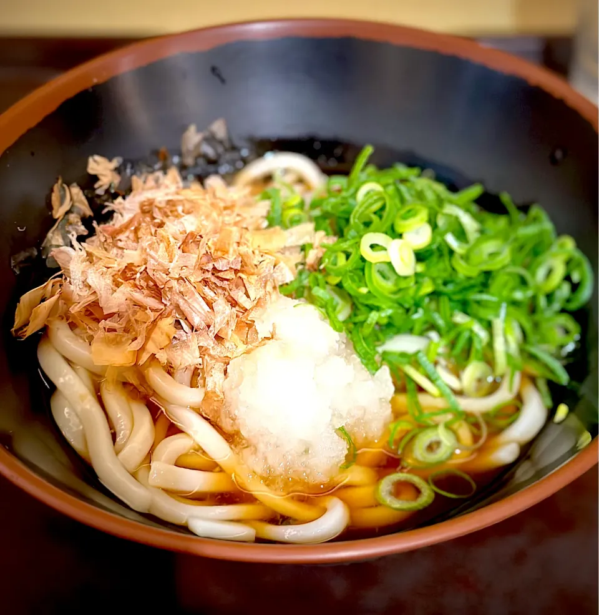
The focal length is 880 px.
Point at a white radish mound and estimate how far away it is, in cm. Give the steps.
Position in the image: (302, 396)
Edges: (285, 297), (316, 482)
Apparent size = √((316 - 285)² + (482 - 297)²) = 188 px
Physical size ≈ 5.1 cm
Depth = focal length × physical size / apparent size = 880 × 5.1 / 188 = 23.9 cm
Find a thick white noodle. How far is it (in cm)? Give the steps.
Position in the image: (93, 429)
Edges: (42, 338), (140, 511)
Apparent size = √((140 - 42)² + (511 - 338)²) = 199 px
Physical size ≈ 5.2 cm
Depth = focal length × physical size / apparent size = 880 × 5.2 / 199 = 23.0 cm
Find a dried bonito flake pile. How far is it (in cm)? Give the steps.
Position in the image: (165, 273)
Edges: (23, 296), (317, 238)
Apparent size = √((317 - 23)² + (296 - 238)²) = 300 px
Physical size ≈ 8.0 cm
Depth = focal length × physical size / apparent size = 880 × 8.0 / 300 = 23.5 cm
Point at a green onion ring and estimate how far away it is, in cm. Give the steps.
Position in the image: (404, 504)
Edges: (376, 489), (434, 495)
Apparent size = √((434 - 376)² + (495 - 489)²) = 58 px
Physical size ≈ 1.6 cm
Depth = focal length × physical size / apparent size = 880 × 1.6 / 58 = 24.3 cm
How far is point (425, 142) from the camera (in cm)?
29.9
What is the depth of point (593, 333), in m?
0.264
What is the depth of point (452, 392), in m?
0.262
